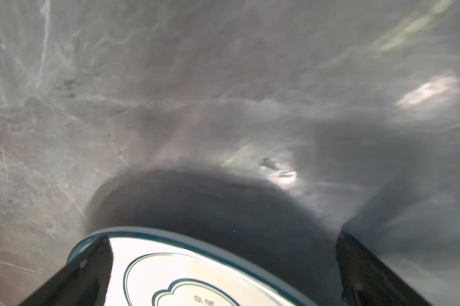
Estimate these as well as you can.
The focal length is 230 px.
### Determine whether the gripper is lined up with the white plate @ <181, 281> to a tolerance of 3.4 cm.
No.

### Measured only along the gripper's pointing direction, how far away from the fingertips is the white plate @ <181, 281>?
1.9 cm from the fingertips.

